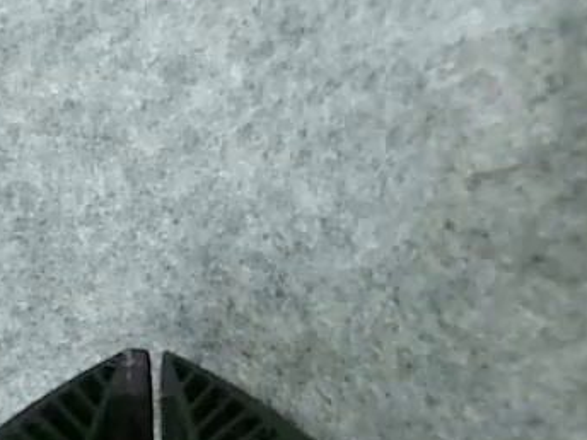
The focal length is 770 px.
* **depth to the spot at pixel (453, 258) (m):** 0.138
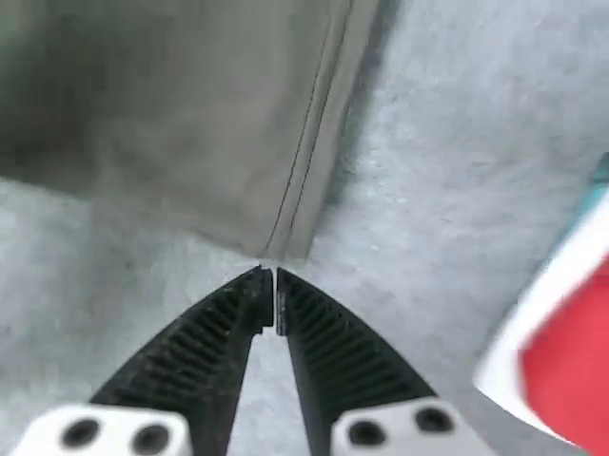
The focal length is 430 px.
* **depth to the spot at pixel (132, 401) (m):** 0.081
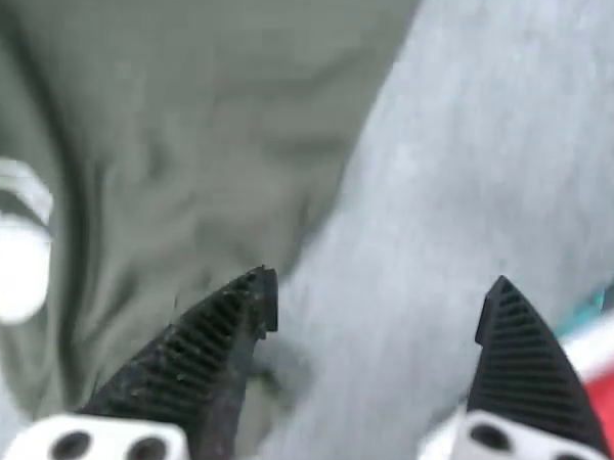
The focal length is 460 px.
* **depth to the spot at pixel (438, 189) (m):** 0.208
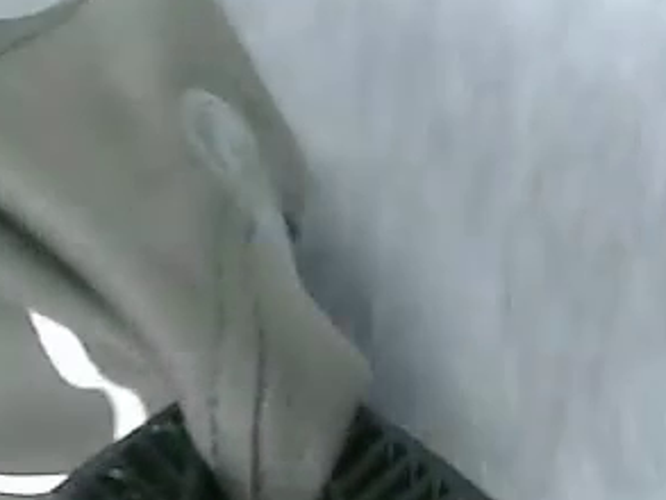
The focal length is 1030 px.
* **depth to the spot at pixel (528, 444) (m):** 0.261
